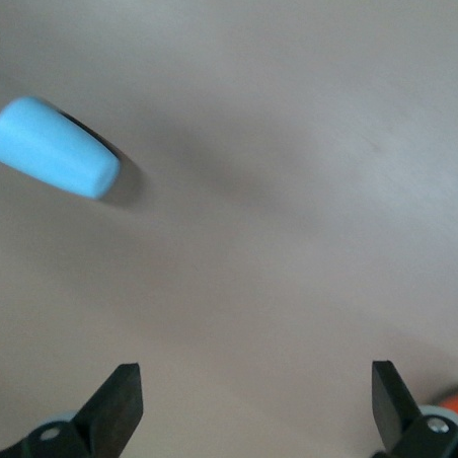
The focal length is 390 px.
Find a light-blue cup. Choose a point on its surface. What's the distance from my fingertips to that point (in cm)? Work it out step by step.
Where the fingertips would meet: pixel (257, 367), depth: about 16.4 cm
Light-blue cup: pixel (33, 139), depth: about 38.8 cm
Forward = object depth - fingertip depth = 38.8 - 16.4 = 22.4 cm
Right of the fingertips: about -23.8 cm
Down from the fingertips: about -14.5 cm
Straight-line distance = sqrt(forward^2 + right^2 + down^2) = sqrt(22.4^2 + (-23.8)^2 + (-14.5)^2) = 35.8 cm
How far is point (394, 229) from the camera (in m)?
0.454
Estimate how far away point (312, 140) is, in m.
0.437
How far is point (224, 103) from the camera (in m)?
0.434
